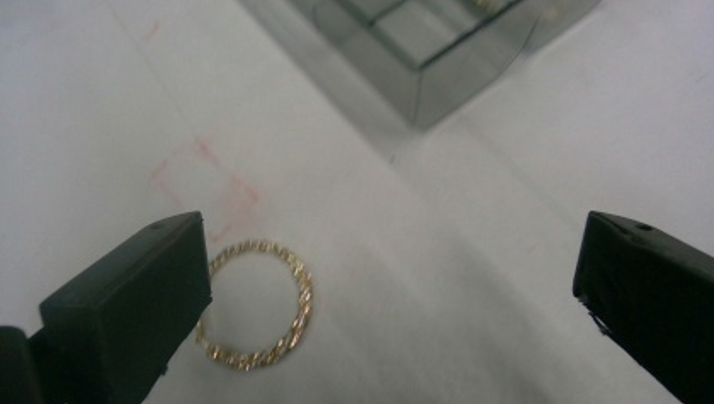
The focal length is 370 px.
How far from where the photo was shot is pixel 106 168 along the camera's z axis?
158 mm

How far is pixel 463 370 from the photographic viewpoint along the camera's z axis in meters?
0.119

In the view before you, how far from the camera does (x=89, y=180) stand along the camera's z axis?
6.15 inches

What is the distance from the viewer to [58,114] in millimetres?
170

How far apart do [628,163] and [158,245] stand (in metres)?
0.159

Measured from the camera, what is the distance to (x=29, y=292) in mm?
141

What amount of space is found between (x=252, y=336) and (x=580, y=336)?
0.110 meters

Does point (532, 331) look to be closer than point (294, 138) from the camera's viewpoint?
Yes

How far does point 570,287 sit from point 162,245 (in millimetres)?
125

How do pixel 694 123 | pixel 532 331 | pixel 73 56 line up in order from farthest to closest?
pixel 73 56
pixel 694 123
pixel 532 331

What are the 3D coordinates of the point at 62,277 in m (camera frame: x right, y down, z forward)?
(-0.114, 0.029, 0.142)

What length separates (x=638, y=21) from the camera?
16.3 centimetres

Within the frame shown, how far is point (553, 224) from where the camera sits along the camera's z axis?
0.134 metres

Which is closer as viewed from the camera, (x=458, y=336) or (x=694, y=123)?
(x=458, y=336)

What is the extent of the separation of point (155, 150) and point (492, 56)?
0.466ft

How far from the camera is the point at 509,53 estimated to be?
0.144 metres

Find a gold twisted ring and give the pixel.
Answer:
(257, 304)

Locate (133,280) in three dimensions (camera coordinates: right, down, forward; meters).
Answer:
(-0.038, 0.013, 0.062)
